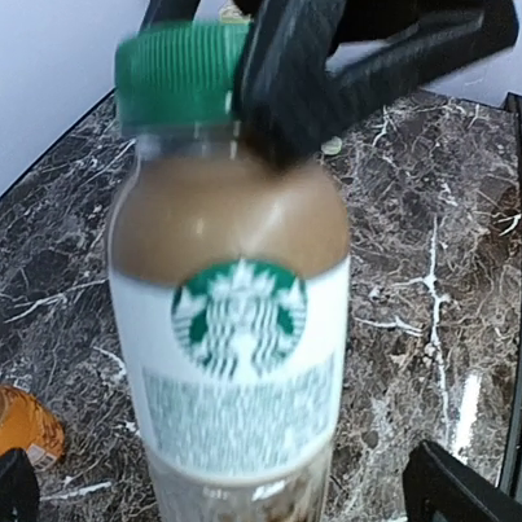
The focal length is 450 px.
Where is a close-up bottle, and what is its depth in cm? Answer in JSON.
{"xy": [229, 245], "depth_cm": 7.3}
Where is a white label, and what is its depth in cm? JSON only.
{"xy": [232, 354], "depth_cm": 7.8}
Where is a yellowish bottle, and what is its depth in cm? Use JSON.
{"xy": [5, 419], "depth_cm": 29.6}
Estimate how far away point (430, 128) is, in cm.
61.5
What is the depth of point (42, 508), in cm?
32.8
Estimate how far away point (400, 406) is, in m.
0.357
